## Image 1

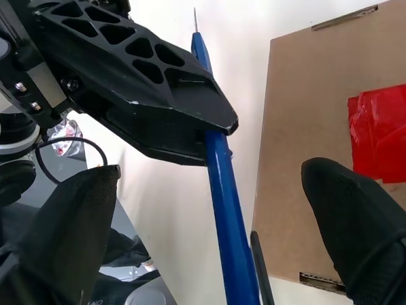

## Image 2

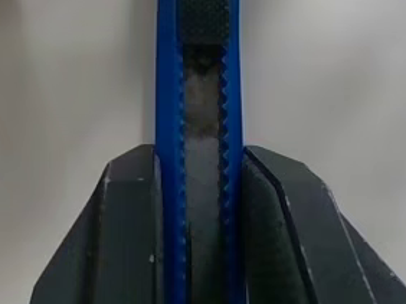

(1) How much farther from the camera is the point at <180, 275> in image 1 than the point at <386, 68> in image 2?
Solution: 13.1 centimetres.
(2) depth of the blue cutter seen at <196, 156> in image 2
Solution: 9.7 centimetres.
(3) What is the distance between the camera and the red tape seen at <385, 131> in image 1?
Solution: 12.9 centimetres.
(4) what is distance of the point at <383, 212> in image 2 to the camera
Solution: 10.8 centimetres.
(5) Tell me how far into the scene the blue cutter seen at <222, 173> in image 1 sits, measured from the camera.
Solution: 8.4 centimetres.
